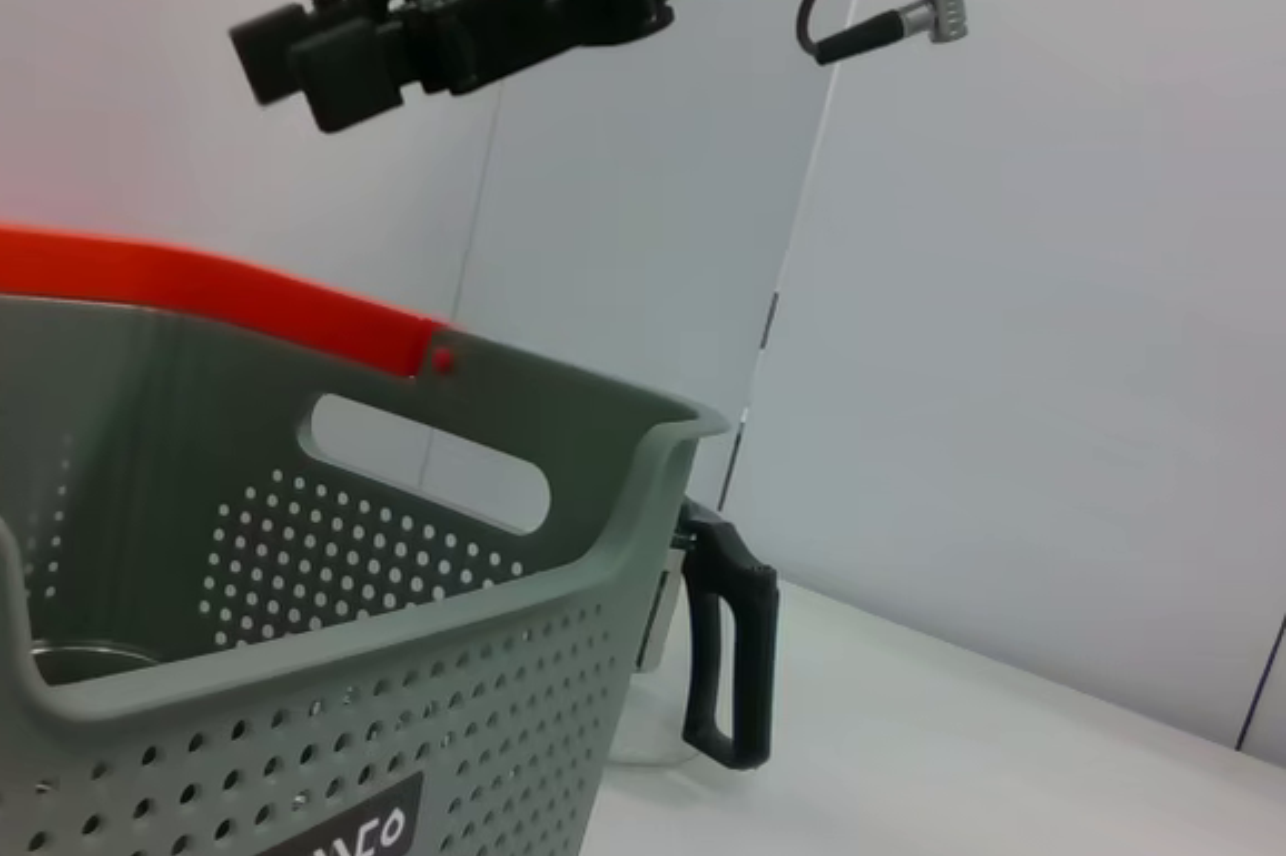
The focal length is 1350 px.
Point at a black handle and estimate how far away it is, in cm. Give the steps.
Location: (719, 568)
Opposite edges: (729, 523), (732, 767)
Size in the image = √((732 − 729)² + (767 − 523)²) = 244 px
True size ≈ 11.0 cm
Distance = focal length × true size / size in the image = 1350 × 11.0 / 244 = 60.9 cm
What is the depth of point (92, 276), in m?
0.495
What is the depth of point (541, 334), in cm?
78.4
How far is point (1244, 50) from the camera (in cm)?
85.7
